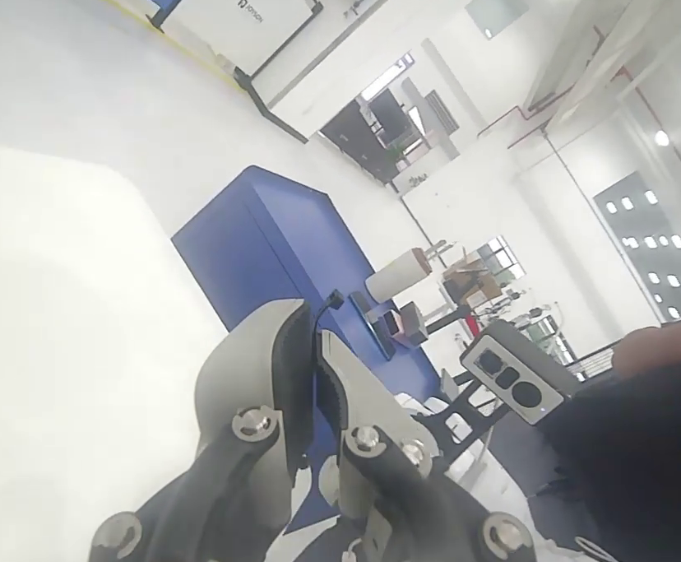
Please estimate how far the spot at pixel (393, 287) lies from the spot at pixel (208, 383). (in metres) 0.858 meters or so.
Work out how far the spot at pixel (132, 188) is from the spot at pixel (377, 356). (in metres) roughly 0.520 meters
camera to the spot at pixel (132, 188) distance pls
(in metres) I'd say 0.628 meters.
